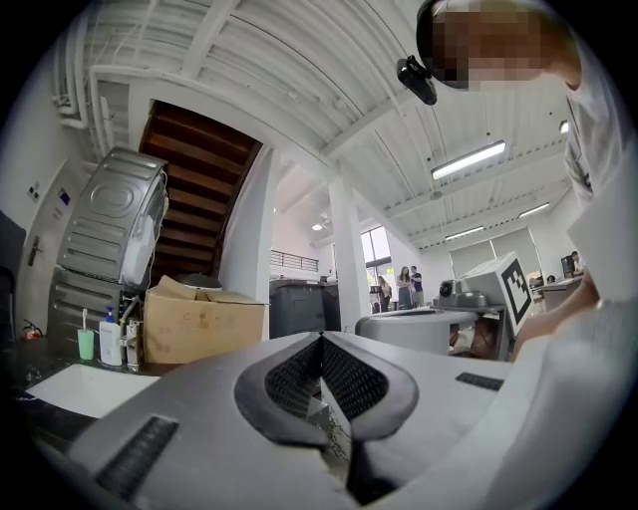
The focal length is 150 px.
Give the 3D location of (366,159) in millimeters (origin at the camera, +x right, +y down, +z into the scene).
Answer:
(692, -1393, 1951)

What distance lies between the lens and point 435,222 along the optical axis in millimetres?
3541

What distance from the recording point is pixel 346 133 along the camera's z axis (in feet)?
5.04

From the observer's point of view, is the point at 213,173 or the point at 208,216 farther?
the point at 208,216

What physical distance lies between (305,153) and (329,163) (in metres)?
0.36

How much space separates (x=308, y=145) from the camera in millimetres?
1529

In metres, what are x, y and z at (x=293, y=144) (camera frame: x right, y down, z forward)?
(-0.286, -1.220, 1.448)

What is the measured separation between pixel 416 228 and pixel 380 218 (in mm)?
1818

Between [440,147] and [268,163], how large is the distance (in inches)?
94.04

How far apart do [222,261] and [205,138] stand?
1929mm

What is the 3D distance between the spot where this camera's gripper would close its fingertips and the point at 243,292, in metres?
1.25

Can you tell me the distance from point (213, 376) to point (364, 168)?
8.522 feet

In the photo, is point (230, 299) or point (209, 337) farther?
point (230, 299)

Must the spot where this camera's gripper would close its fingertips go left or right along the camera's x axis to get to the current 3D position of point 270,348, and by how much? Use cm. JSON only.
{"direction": "left", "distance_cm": 3.7}

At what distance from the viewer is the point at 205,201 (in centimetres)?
168.1

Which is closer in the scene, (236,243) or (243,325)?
(243,325)

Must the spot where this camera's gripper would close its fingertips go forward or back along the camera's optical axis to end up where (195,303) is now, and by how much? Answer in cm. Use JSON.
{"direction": "forward", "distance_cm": 39.5}

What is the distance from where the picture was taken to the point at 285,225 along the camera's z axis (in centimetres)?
362.1

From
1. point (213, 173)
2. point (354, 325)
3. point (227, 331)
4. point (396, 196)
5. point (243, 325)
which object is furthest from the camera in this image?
point (396, 196)

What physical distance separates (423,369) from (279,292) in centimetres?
131.4

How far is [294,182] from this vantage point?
8.067 ft

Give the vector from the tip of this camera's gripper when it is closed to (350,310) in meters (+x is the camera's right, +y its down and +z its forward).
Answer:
(0.298, 0.501, 1.303)

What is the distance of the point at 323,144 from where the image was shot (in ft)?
5.74

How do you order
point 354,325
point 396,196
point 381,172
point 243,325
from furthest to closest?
1. point 396,196
2. point 381,172
3. point 354,325
4. point 243,325

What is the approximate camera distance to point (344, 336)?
10.1cm

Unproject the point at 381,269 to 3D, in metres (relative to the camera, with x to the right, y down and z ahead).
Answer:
(2.067, 0.511, 4.790)

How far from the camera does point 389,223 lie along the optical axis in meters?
3.14
